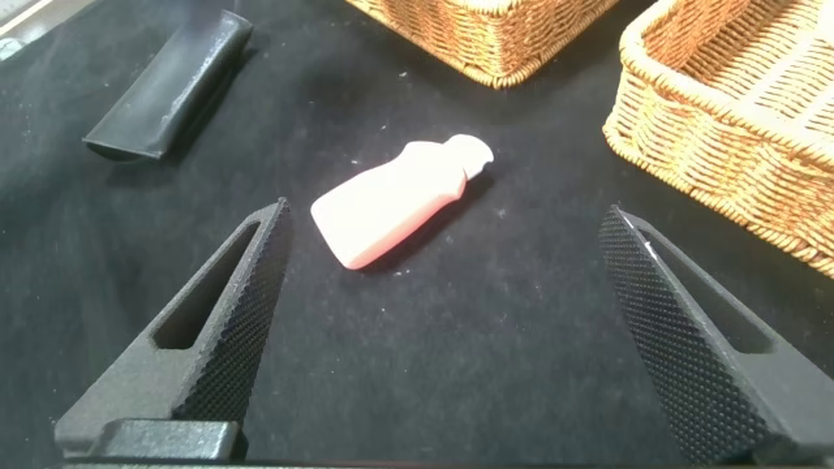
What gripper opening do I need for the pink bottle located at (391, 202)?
4.6 centimetres.
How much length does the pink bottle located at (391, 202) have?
11.7 centimetres.
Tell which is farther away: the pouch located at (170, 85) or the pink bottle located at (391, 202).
The pouch.
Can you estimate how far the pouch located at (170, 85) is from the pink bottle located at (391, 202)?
25.2 centimetres.
